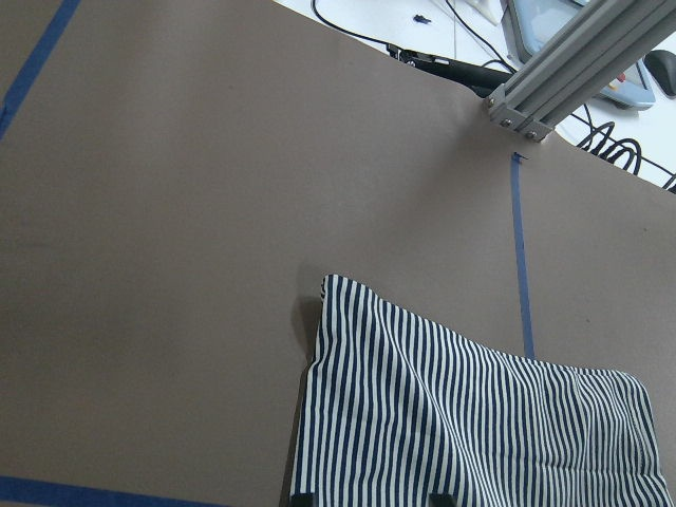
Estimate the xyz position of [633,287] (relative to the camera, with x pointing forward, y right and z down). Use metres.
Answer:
(0.486, 0.292, 0.031)

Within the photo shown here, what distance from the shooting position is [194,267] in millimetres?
305

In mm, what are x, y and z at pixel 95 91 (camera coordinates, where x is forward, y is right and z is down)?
(326, -161, -110)

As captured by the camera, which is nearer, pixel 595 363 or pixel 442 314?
pixel 442 314

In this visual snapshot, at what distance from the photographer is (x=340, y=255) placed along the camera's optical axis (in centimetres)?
35.6

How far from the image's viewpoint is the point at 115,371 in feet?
0.86

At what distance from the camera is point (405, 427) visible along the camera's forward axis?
30.9 centimetres

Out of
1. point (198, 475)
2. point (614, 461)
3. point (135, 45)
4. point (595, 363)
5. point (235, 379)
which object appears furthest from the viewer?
point (595, 363)

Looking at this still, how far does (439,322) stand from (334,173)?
0.459ft

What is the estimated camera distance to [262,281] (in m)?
0.32

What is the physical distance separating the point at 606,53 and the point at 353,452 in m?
0.38

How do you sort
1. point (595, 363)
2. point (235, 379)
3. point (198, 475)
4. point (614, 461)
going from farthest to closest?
point (595, 363), point (614, 461), point (235, 379), point (198, 475)

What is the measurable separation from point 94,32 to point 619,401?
1.631 feet

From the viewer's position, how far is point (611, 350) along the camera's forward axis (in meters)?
0.44

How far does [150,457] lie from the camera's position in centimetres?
25.3

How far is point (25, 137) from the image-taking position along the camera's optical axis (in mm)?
294

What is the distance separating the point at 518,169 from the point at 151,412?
393mm

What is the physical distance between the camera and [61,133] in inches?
11.97

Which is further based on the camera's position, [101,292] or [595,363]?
[595,363]

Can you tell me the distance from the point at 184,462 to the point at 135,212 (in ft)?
0.49

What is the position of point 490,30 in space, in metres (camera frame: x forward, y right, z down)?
(0.781, 0.242, -0.360)

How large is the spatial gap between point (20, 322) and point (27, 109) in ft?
0.45

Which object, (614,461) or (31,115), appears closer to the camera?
(31,115)
